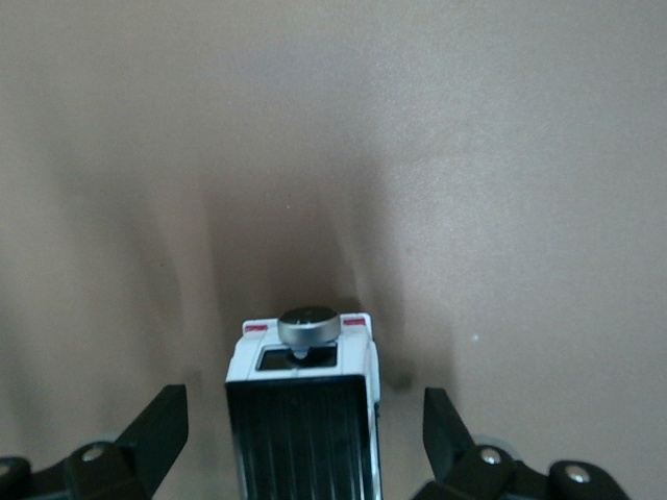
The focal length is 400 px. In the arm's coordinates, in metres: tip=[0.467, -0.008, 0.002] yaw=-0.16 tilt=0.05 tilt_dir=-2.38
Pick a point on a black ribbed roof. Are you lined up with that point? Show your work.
Black ribbed roof: at (303, 418)
Where the gripper would land: (309, 398)
Offset right in the picture ≈ 0.002 m
Offset up in the picture ≈ 0.015 m (measured in the arm's xy plane; from this camera angle, the point appears below the landing spot)
Picture right, in the arm's axes = (cos(yaw), sin(yaw)) = (cos(-0.16), sin(-0.16)) = (0.987, -0.159)
Picture up, in the arm's axes = (-sin(yaw), cos(yaw)) = (0.159, 0.987)
Move = offset right · picture right + offset up · picture up = 0.002 · (0.987, -0.159) + 0.015 · (0.159, 0.987) = (0.004, 0.014) m
Goal = tip + move = (0.467, -0.008) + (0.004, 0.014) = (0.471, 0.006) m
Length of the move = √(0.004² + 0.014²) = 0.015 m
Lined up (within 0.02 m)? 0.015 < 0.02, so yes
